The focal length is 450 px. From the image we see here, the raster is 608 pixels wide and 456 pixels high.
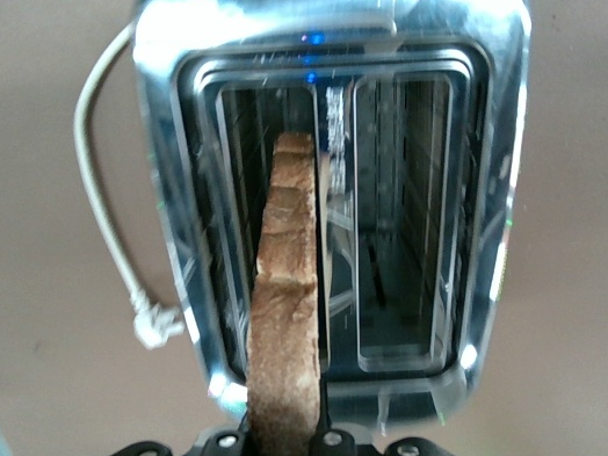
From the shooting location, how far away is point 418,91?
0.18 m

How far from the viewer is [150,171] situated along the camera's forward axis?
37.9 cm

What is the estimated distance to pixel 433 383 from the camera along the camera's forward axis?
22.9 centimetres

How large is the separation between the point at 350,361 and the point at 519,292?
266 millimetres

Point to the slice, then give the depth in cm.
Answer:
(288, 289), 13.5 cm

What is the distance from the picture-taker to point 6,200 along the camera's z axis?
0.39 m

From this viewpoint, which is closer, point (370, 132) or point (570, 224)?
point (370, 132)

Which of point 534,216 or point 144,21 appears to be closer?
point 144,21

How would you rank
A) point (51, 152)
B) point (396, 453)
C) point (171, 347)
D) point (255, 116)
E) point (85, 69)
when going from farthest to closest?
point (171, 347)
point (51, 152)
point (85, 69)
point (255, 116)
point (396, 453)

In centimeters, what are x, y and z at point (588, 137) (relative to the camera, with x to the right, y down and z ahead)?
(23.0, -7.3, 35.4)

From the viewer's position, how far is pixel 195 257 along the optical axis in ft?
0.67

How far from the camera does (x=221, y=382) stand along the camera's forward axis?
236 mm

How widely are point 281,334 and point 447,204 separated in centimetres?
10.1

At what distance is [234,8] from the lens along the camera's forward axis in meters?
0.16

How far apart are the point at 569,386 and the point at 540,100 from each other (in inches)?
12.43

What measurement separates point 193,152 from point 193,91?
24 mm

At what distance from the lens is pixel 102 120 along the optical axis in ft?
1.19

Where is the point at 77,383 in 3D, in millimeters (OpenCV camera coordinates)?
(-243, 167, 485)
